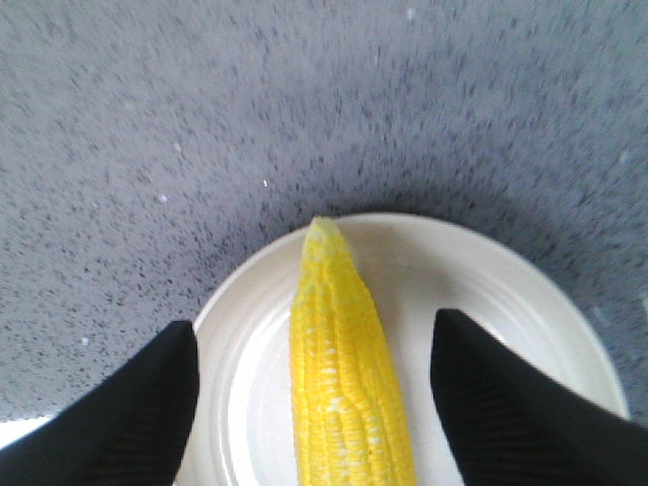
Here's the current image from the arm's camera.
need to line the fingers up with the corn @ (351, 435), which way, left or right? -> right
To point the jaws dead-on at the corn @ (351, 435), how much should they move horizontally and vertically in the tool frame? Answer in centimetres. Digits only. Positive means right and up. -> 1.6, -7.4
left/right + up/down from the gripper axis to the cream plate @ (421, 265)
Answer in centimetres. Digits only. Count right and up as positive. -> 5.2, -3.2
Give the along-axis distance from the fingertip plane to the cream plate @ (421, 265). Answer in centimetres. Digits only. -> 10.5
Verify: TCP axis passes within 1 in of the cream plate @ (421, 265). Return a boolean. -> False
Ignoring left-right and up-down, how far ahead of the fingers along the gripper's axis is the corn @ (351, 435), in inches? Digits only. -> 1.8
